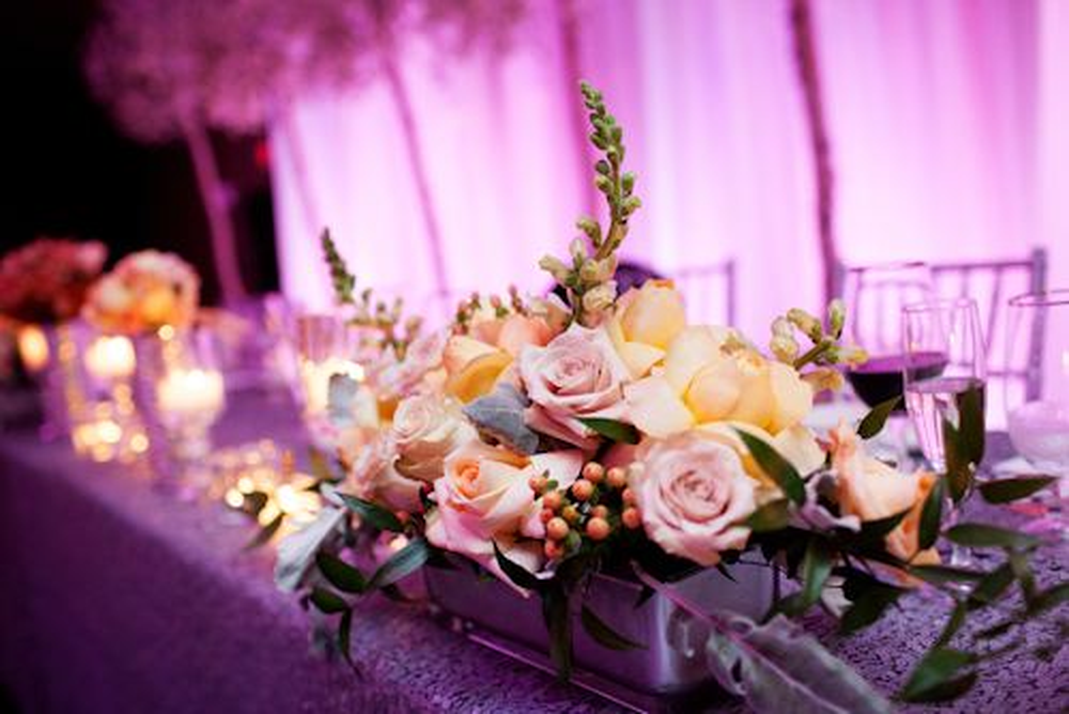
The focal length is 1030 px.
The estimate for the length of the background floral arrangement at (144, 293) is 19 centimetres.
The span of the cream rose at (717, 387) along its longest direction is 10 centimetres.
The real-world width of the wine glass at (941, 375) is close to 6 centimetres.
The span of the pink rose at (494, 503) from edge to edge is 8 centimetres.
